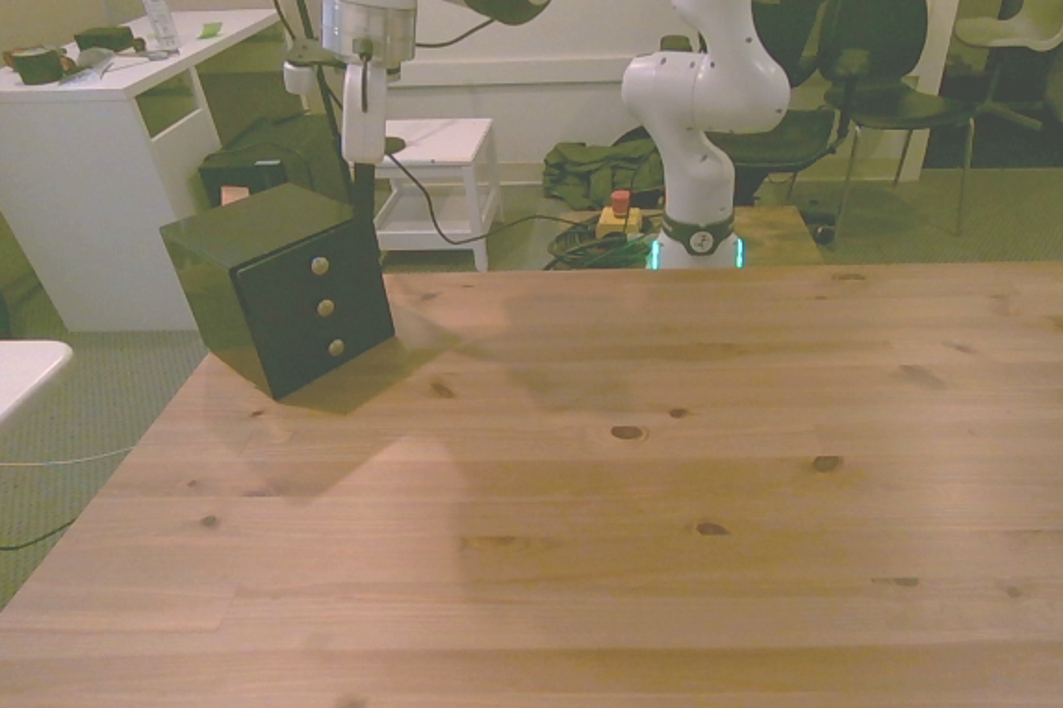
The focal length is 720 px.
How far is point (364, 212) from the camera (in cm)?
75.6
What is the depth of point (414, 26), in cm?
67.0
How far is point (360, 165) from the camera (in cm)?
72.1
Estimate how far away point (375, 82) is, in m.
0.62
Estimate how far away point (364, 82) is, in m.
0.60
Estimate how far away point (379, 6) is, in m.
0.64
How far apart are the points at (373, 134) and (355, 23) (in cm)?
10.0
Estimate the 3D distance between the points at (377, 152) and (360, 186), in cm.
10.8
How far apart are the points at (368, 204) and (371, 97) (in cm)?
15.6
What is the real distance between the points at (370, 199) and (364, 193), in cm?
0.8
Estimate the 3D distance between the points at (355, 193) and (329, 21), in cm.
16.8
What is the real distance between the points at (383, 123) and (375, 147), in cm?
2.2
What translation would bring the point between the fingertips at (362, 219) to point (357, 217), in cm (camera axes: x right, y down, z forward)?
-0.2, 0.0, -1.1
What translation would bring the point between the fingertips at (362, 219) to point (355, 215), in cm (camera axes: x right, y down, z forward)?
-0.4, -0.2, -1.3
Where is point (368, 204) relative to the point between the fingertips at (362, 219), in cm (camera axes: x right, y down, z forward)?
1.2, -1.3, -1.8
